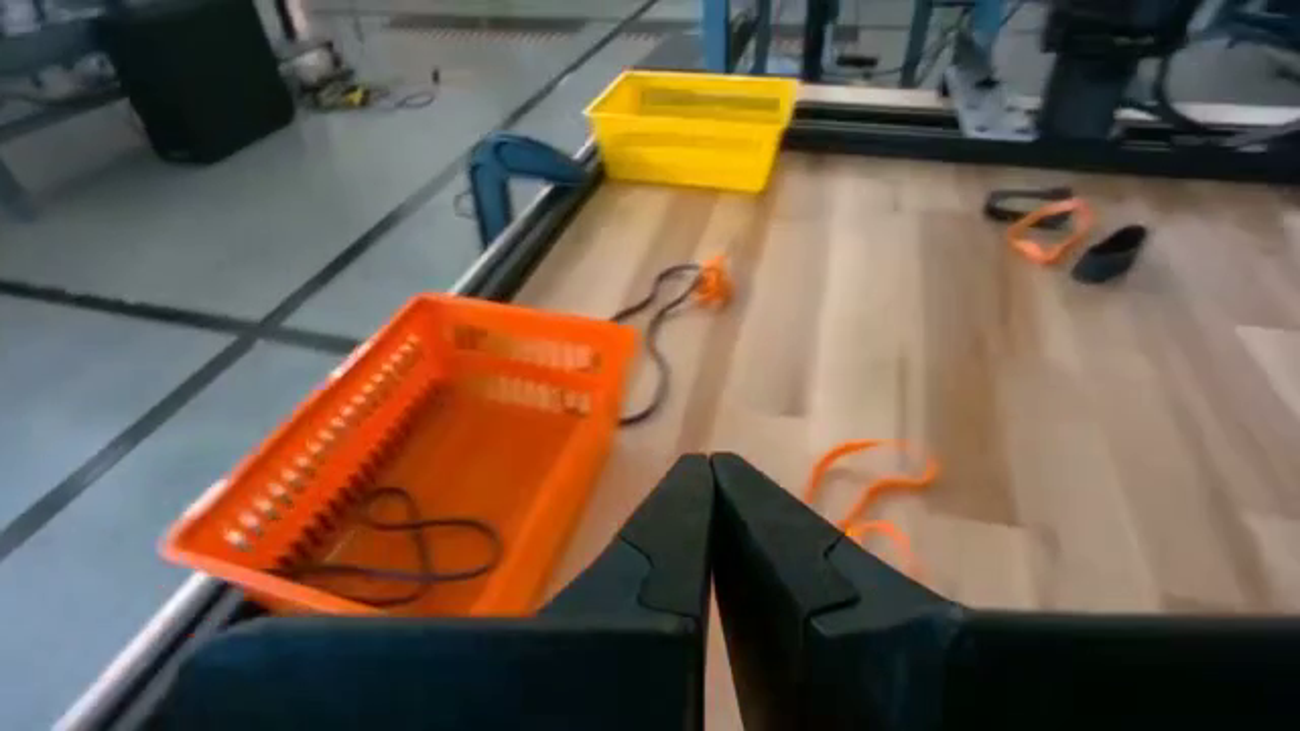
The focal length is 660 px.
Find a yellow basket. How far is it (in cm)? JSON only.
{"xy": [687, 128], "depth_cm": 48.4}
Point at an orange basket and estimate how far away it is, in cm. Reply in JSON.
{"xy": [462, 415], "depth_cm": 32.0}
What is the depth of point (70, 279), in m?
2.148
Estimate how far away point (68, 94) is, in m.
3.063
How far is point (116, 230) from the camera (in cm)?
240.9
